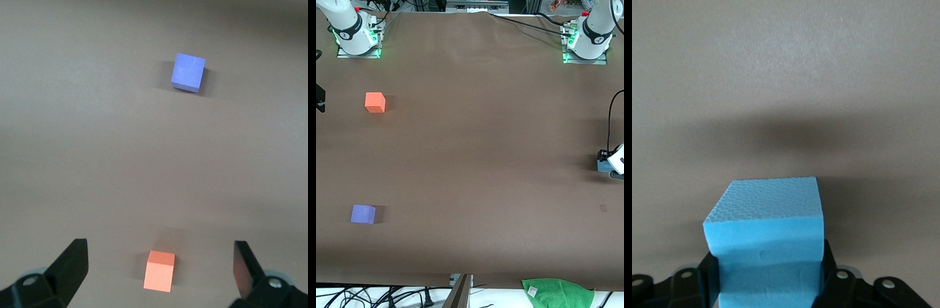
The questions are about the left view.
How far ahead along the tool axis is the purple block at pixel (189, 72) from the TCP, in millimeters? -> Roughly 372 mm
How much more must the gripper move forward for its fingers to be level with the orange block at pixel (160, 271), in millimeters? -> Roughly 363 mm
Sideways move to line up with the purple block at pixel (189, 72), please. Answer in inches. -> 1.3 in to the right
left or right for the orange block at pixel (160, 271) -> Left
